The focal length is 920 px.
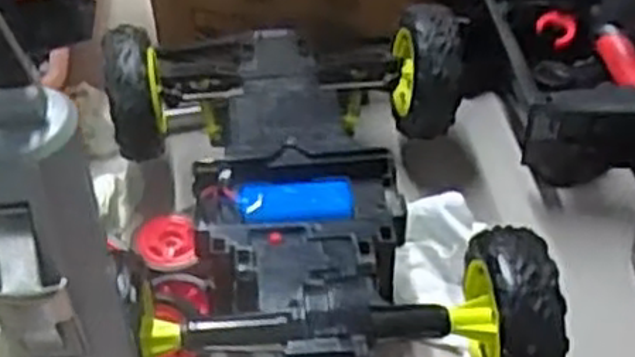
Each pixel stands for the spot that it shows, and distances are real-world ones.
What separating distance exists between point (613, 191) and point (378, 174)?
20.6cm

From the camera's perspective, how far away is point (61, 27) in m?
0.650

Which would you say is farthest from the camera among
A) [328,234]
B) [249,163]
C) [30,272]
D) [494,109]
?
[494,109]

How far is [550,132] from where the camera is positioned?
0.639 meters

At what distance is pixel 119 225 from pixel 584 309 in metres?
0.328

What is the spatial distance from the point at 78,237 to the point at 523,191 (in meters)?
0.517

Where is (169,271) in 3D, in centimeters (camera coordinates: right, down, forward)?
(-10.1, 6.3, 61.2)

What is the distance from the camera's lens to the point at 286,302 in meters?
0.484

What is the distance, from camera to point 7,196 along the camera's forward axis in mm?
203

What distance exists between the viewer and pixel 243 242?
53.3cm

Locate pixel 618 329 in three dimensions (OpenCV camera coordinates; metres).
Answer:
(0.190, 0.096, 0.598)

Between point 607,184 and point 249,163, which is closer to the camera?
point 249,163

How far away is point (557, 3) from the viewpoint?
27.71 inches

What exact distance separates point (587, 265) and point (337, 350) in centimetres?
25.2

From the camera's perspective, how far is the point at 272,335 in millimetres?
473

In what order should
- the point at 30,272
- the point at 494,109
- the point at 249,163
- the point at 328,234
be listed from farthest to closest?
1. the point at 494,109
2. the point at 249,163
3. the point at 328,234
4. the point at 30,272

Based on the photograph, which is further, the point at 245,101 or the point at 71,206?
the point at 245,101

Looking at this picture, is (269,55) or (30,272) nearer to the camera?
(30,272)

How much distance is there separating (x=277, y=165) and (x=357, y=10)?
0.633 ft

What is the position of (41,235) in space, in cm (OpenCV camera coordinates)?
(-6.5, 1.3, 21.0)

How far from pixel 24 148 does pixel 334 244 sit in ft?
1.095

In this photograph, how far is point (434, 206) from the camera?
63.0 cm

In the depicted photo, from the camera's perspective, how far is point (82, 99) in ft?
2.374
